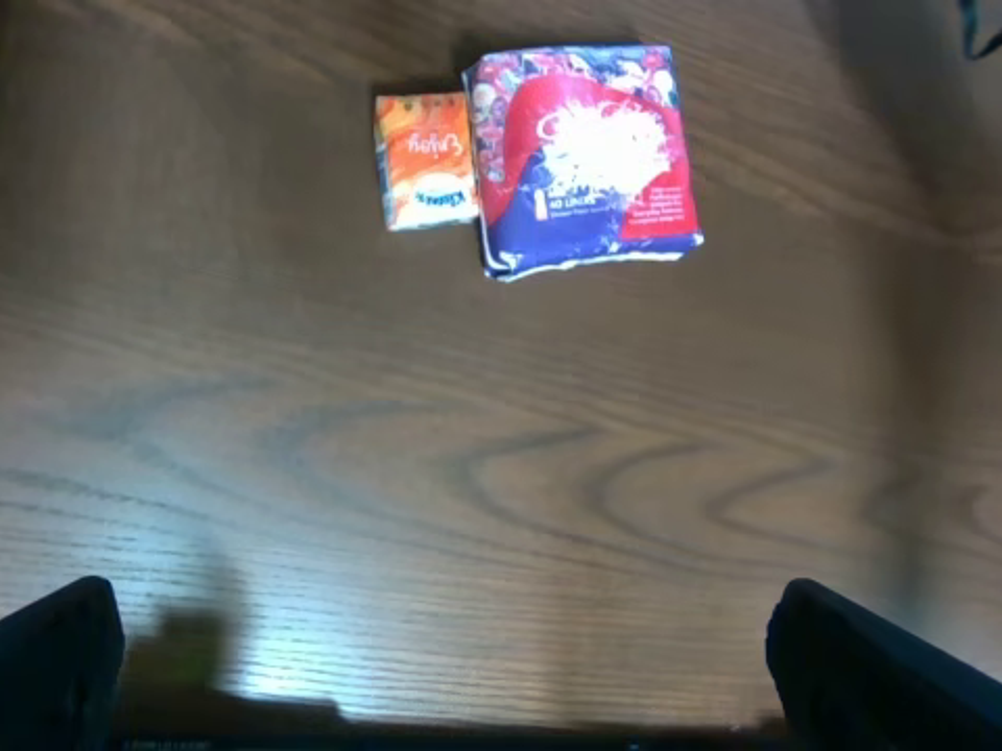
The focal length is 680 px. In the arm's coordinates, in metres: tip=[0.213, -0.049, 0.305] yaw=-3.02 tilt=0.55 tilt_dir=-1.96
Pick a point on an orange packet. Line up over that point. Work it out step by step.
Orange packet: pixel (422, 126)
Going straight down, the gripper lands at: (283, 438)
Gap right in the image ~ 0.073 m
Gap up in the image ~ 0.182 m
Image right, in the arm's axes = (cos(yaw), sin(yaw)) = (cos(-3.02), sin(-3.02)) = (-0.993, -0.121)
Image up, in the arm's axes = (-sin(yaw), cos(yaw)) = (0.121, -0.993)
Move = gap right * image right + gap up * image up = 0.073 * (-0.993, -0.121) + 0.182 * (0.121, -0.993) = (-0.050, -0.190) m
Target = tip + move = (0.213, -0.049) + (-0.050, -0.190) = (0.163, -0.239) m
Length of the move = sqrt((-0.050)**2 + (-0.190)**2) = 0.196 m
Lined up before moving (within 0.02 m)? 0.196 >= 0.02, so no
